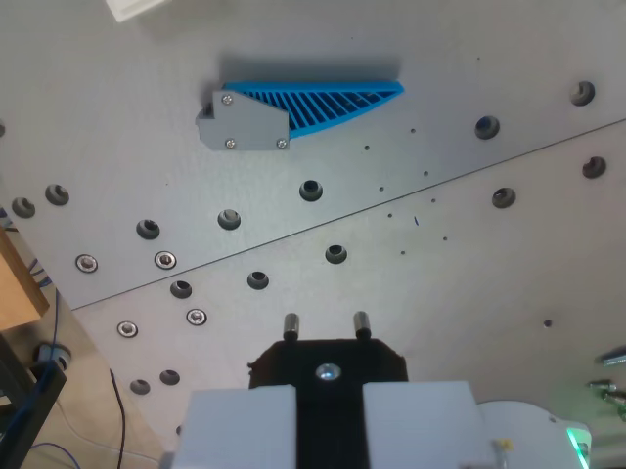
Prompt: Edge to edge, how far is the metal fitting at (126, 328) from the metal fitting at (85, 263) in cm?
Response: 5.4

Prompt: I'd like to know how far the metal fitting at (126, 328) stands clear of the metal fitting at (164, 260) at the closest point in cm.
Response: 6.4

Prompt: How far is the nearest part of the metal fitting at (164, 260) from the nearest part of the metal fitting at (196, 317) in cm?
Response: 4.5

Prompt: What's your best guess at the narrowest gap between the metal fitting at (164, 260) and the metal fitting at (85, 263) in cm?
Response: 4.8

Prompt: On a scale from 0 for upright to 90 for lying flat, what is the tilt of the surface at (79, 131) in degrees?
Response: 90

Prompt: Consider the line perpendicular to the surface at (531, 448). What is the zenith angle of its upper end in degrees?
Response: 9

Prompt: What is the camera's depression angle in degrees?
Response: 64

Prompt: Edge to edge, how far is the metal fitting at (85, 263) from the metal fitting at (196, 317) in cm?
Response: 8.4

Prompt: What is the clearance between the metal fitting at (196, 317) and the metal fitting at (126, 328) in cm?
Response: 4.6

